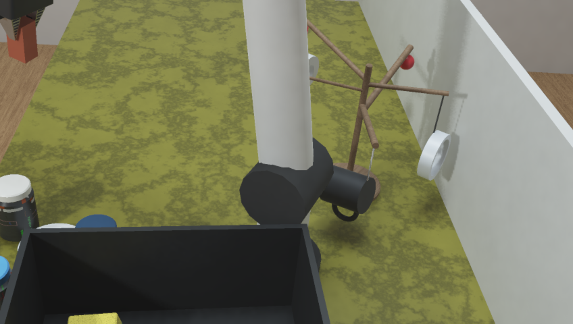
sensor-to-mug located at [349, 192] distance: 112.2 centimeters
sensor-to-ball located at [407, 63] distance: 131.2 centimeters
sensor-to-block located at [23, 41] distance: 108.2 centimeters
sensor-to-pixel [276, 236] distance: 95.6 centimeters
sensor-to-pixel [190, 307] distance: 102.2 centimeters
sensor-to-pixel [115, 177] distance: 128.5 centimeters
depth to pixel [107, 210]: 120.1 centimeters
distance pixel [507, 78] to the ball located at [407, 63]: 29.7 centimeters
